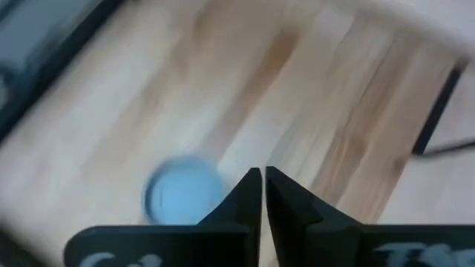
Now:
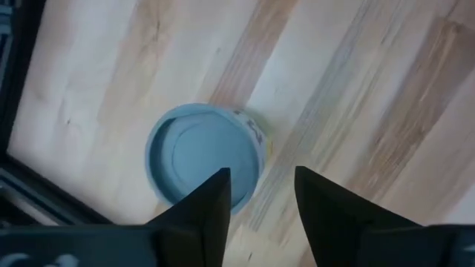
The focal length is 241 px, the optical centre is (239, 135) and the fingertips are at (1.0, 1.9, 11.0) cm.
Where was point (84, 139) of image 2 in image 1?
[59, 184]
